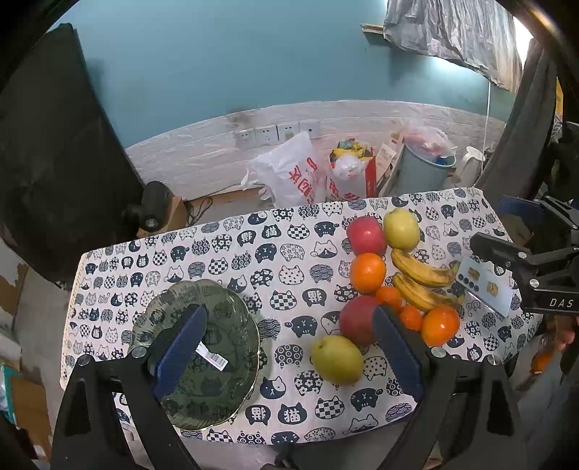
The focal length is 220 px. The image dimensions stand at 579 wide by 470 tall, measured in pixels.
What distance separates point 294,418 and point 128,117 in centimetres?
105.5

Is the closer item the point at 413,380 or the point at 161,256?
the point at 413,380

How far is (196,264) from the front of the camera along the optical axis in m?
0.414

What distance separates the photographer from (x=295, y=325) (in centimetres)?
31.7

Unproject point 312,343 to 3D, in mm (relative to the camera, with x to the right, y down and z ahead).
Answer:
(36, 146, 303)

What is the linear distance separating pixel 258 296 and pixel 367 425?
0.264 meters

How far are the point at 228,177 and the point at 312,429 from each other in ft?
3.155

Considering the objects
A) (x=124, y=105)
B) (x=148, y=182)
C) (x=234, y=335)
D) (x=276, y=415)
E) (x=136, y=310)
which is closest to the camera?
(x=276, y=415)

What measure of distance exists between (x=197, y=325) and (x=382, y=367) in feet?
0.956

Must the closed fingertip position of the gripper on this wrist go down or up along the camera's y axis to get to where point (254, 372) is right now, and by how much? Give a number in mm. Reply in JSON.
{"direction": "down", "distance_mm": 136}

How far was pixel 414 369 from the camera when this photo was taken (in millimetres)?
64

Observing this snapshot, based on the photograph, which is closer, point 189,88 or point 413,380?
point 413,380

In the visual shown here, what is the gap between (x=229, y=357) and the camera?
1.005 ft

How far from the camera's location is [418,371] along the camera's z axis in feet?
0.204

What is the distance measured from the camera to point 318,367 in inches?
9.55

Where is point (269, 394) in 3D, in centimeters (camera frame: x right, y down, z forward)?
(-2.7, 21.0, 25.9)

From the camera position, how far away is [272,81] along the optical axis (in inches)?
24.71

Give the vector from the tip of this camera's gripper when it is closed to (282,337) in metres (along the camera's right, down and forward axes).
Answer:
(-0.009, 0.101, 0.172)

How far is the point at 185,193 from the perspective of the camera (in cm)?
97.9

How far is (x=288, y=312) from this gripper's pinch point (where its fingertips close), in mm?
208

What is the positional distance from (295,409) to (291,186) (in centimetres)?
70.5

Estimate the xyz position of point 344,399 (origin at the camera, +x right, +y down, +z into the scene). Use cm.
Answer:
(7.9, 21.7, 24.7)

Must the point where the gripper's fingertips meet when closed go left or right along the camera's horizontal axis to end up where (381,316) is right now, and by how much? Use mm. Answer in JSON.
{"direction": "right", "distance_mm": 48}

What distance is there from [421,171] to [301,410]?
34.37 inches

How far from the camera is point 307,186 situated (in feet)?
2.697

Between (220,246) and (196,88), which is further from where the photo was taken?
(196,88)

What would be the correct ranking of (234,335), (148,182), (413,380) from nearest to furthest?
(413,380) → (234,335) → (148,182)
